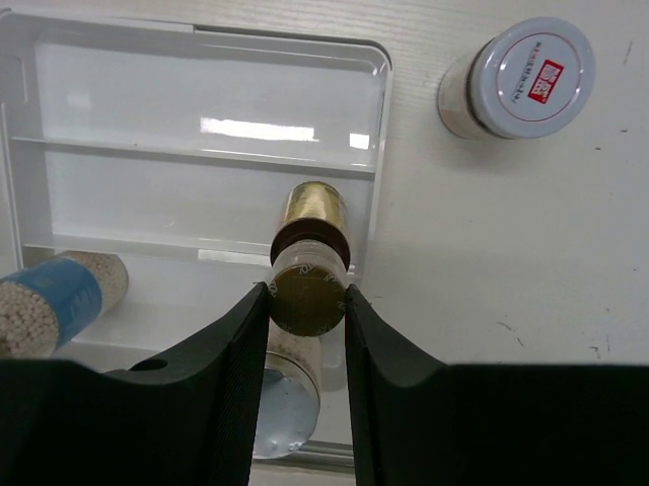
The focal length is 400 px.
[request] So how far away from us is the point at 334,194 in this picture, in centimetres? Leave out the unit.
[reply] 26.8
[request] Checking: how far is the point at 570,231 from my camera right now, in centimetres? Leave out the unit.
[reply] 32.4
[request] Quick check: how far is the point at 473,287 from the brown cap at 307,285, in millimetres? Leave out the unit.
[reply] 239
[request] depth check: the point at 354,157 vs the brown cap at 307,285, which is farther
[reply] point at 354,157
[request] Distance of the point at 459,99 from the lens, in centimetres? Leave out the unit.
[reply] 24.8
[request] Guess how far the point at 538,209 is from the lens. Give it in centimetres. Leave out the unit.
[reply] 32.0
